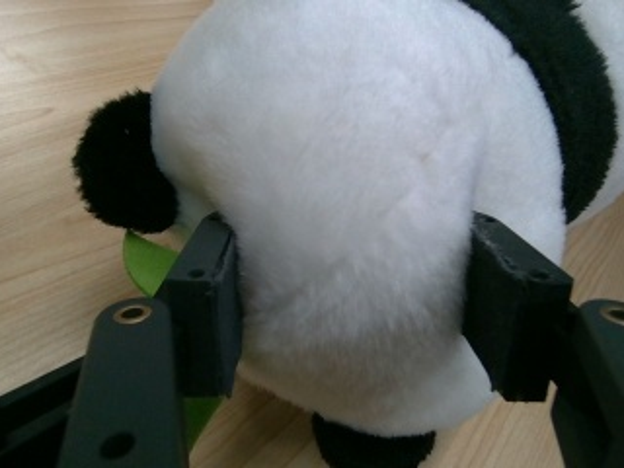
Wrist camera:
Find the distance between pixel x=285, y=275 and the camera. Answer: ~3.7 inches
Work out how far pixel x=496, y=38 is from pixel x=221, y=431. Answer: ~5.5 inches
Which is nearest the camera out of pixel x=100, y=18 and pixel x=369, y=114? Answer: Pixel x=369, y=114
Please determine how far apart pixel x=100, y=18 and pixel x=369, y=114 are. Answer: ~8.3 inches
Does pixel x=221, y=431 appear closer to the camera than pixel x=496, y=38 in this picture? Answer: No
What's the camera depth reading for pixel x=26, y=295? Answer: ~5.4 inches
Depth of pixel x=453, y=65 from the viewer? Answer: ~4.1 inches
